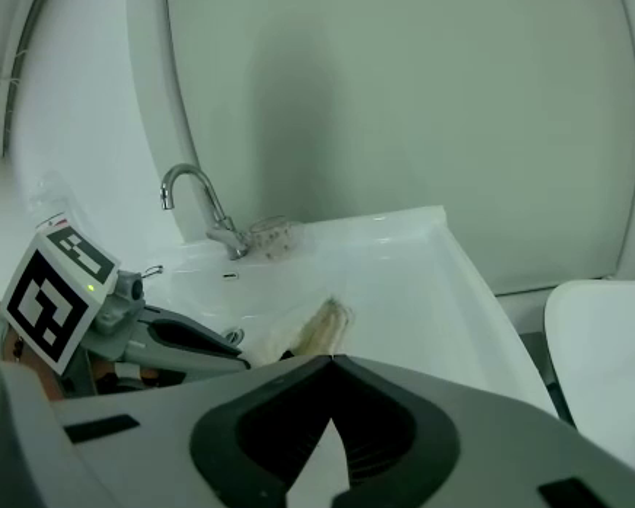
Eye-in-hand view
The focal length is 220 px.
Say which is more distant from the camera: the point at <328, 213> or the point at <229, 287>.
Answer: the point at <328, 213>
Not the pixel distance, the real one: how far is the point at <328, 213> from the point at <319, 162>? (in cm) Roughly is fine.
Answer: approx. 16 centimeters
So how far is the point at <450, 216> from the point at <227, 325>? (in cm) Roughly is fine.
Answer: approx. 69 centimeters
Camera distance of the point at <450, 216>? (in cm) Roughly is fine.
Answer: approx. 56 centimeters
